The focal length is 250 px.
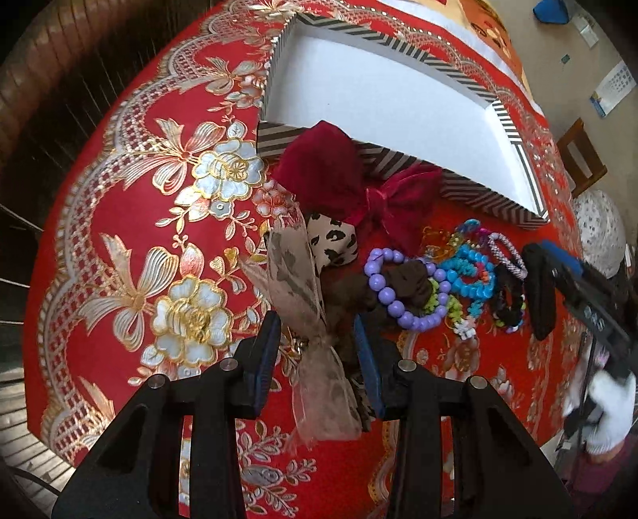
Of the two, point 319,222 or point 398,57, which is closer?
point 319,222

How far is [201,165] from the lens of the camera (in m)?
0.149

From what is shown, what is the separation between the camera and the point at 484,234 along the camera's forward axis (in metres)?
0.177

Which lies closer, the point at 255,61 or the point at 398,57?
the point at 255,61

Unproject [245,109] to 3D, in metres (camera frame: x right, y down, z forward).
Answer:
(-0.058, -0.123, 0.167)

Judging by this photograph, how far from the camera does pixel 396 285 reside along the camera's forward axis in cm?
13.5

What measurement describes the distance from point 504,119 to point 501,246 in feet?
0.736

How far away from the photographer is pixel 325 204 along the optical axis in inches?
5.53

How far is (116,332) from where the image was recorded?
4.42 inches

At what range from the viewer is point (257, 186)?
155mm

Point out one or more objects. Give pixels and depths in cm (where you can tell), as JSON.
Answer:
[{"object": "leopard-print bow", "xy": [303, 280], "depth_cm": 11.5}, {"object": "purple bead bracelet", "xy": [395, 304]}, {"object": "dark red bow", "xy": [327, 172], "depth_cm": 13.1}, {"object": "striped box", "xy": [399, 46]}, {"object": "wooden chair", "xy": [582, 156]}]

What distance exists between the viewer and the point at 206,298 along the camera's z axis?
0.435 feet

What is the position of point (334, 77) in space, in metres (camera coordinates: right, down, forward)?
(0.019, -0.186, 0.197)

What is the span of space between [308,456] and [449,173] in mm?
215

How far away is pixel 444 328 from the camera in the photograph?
164 mm

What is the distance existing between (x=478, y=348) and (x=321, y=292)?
0.510ft

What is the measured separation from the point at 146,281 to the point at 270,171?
10.9cm

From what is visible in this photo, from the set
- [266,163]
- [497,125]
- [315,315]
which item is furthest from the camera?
[497,125]
